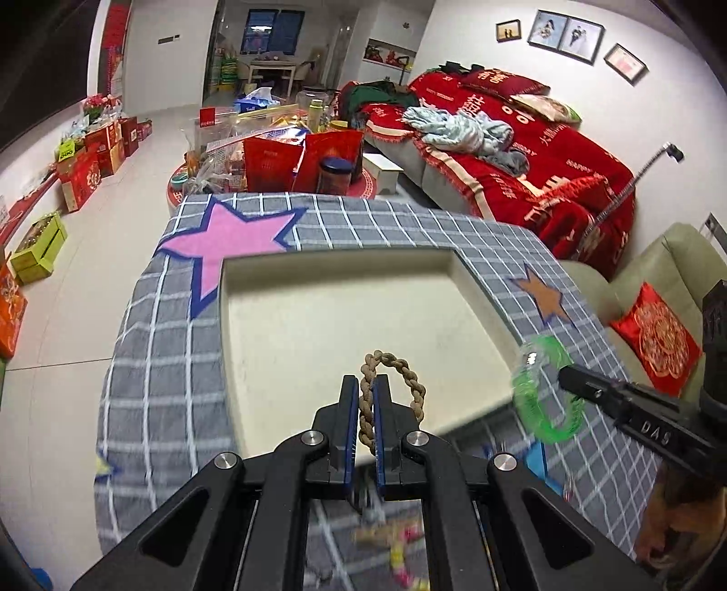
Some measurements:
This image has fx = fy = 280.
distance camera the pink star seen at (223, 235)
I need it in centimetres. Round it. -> Roughly 32 centimetres.
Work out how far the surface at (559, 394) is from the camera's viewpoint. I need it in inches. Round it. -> It's about 11 inches away.
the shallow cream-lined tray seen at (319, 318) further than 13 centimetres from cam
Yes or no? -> Yes.
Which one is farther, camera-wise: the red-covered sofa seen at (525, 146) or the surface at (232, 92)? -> The surface at (232, 92).
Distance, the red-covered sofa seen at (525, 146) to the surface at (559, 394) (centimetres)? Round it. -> Roughly 179 centimetres in a straight line.
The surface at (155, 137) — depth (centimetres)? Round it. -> 186 centimetres or so.
